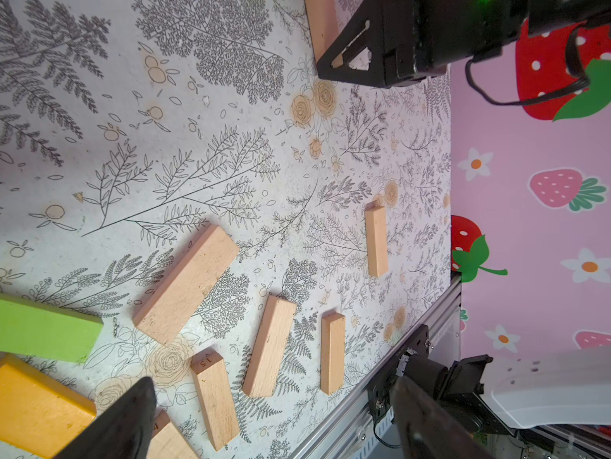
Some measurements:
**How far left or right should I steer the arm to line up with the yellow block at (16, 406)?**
Left by 143 mm.

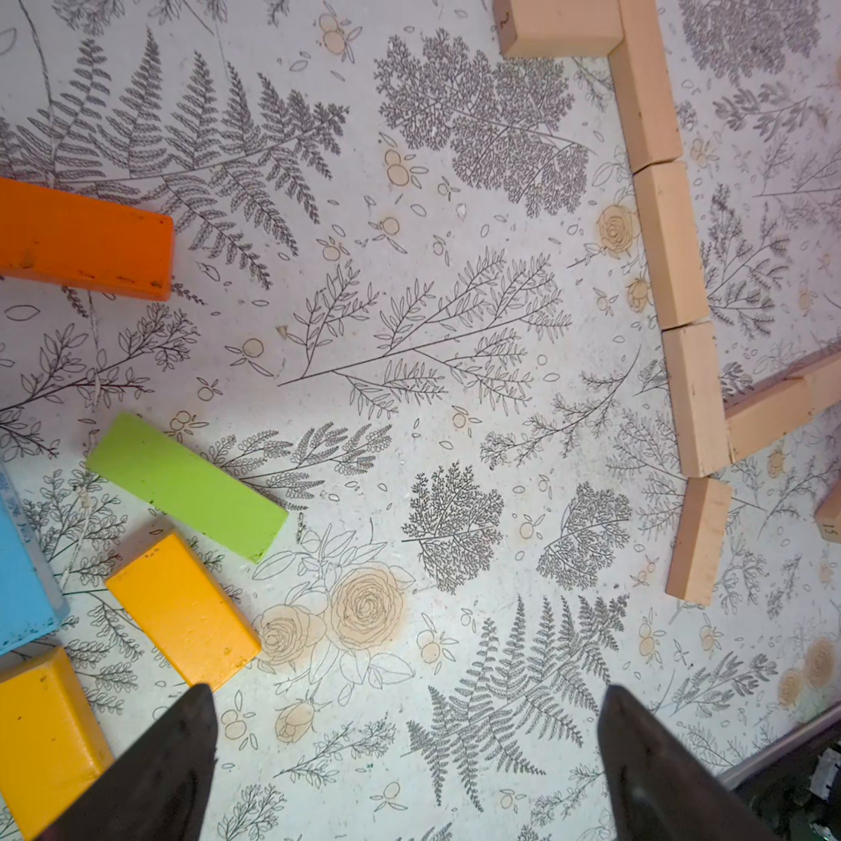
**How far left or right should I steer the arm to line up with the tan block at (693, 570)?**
Right by 177 mm.

